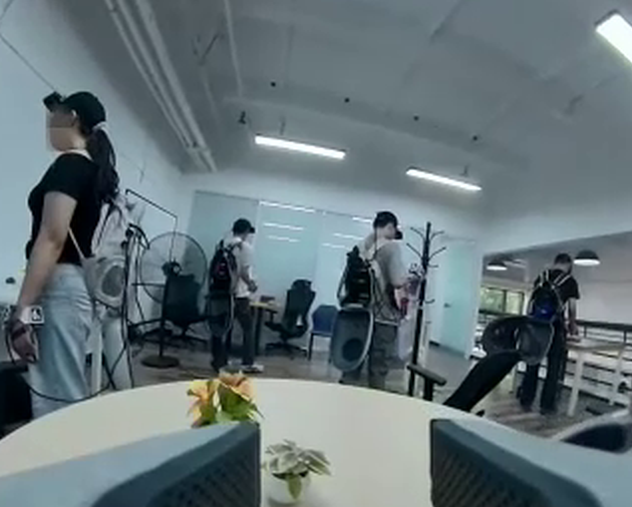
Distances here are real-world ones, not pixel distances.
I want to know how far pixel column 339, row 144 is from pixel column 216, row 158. 2.06 meters
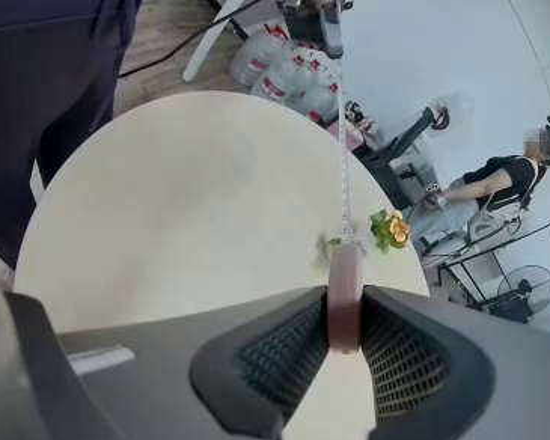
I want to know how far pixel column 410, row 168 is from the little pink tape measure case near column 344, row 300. 2.06 meters
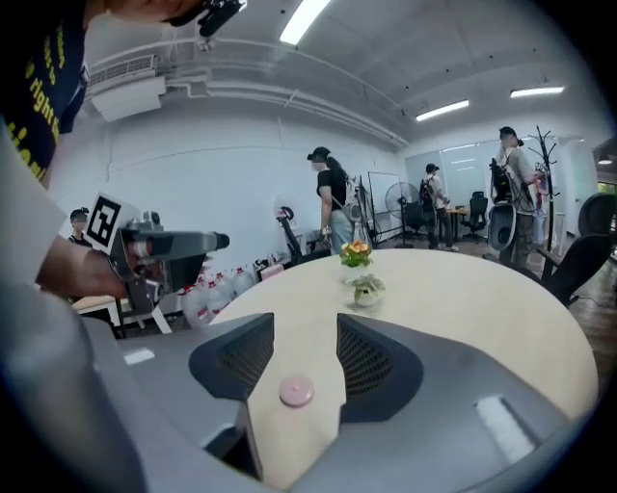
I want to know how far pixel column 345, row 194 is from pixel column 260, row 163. 1.41 meters
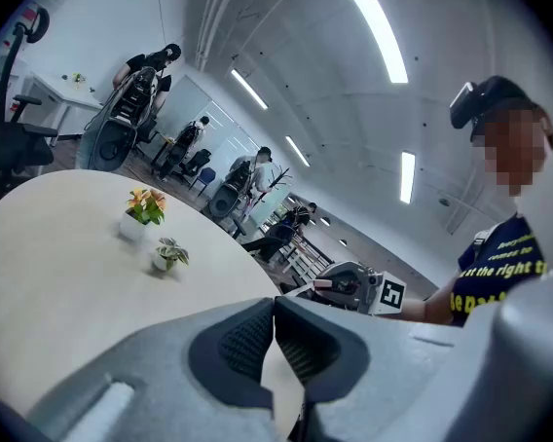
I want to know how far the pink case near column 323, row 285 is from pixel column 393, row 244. 4.09 meters
